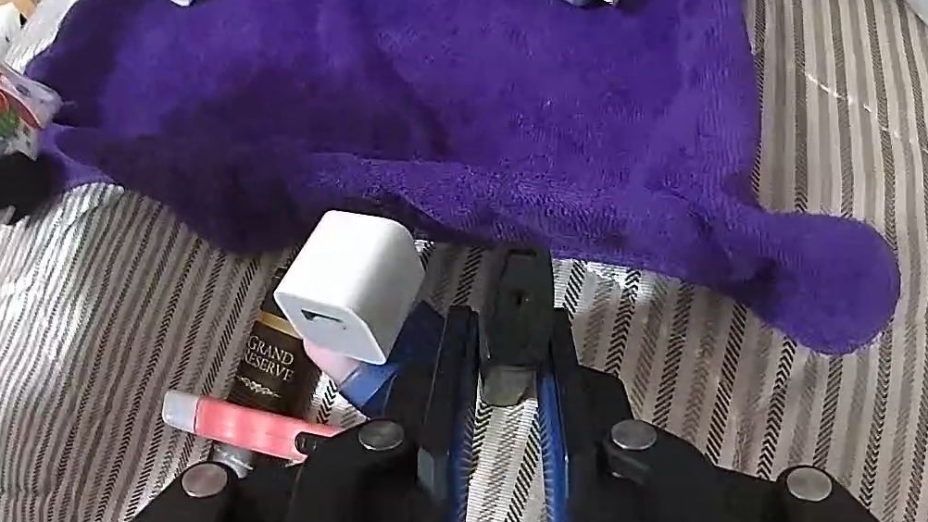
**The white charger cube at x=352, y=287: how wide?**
31 mm

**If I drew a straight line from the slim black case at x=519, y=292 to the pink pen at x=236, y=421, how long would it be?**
92 mm

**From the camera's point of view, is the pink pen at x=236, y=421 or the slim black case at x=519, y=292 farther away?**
the pink pen

